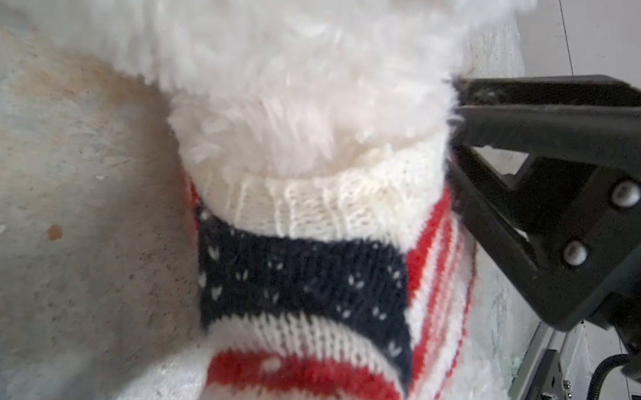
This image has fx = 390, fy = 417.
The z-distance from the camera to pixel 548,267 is 139 mm.
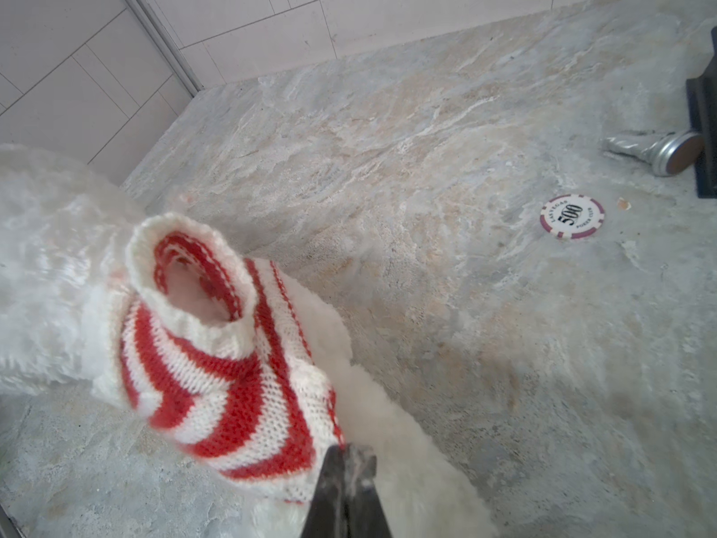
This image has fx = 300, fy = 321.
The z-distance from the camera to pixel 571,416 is 181 mm.
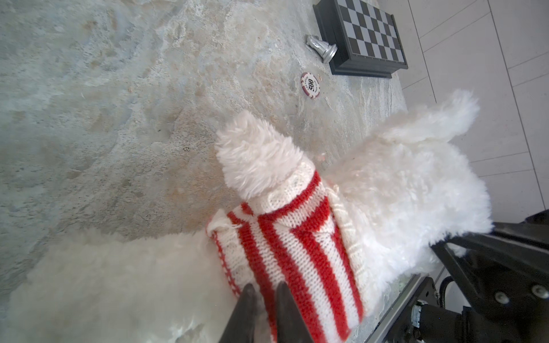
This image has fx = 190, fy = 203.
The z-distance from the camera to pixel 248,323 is 67 mm.
